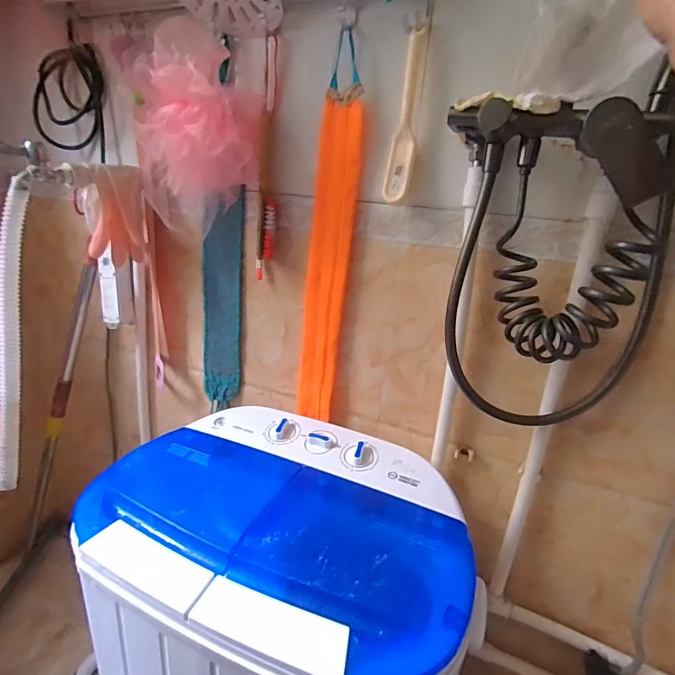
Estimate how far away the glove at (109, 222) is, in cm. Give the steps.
Edges: (108, 165), (117, 267)
Physical span across the line of sight ~ 17.0 cm
Span in pixels = sqrt((117 - 108)**2 + (267 - 165)**2) = 102 px
Focal length ~ 420 px
Depth = focal length * physical span / span in pixels = 420 * 17.0 / 102 = 70.0 cm
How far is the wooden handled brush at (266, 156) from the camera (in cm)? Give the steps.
Edges: (272, 34), (265, 275)
Physical span across the line of sight ~ 36.3 cm
Span in pixels = sqrt((272 - 265)**2 + (275 - 34)**2) = 241 px
Depth = focal length * physical span / span in pixels = 420 * 36.3 / 241 = 63.3 cm
